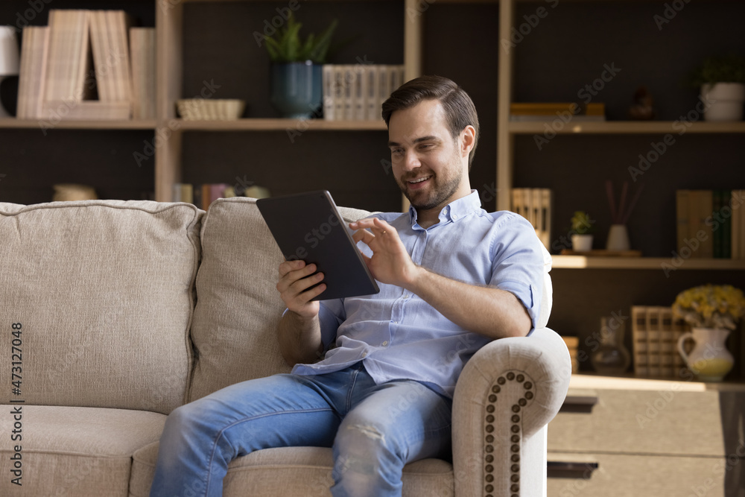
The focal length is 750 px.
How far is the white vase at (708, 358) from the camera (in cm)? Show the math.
Opposite edges: (680, 355), (732, 355)
Physical span ≈ 18.2 cm
Apparent span = 732 - 680 = 52 px
Depth = focal length × physical span / apparent span = 750 × 18.2 / 52 = 262.5 cm
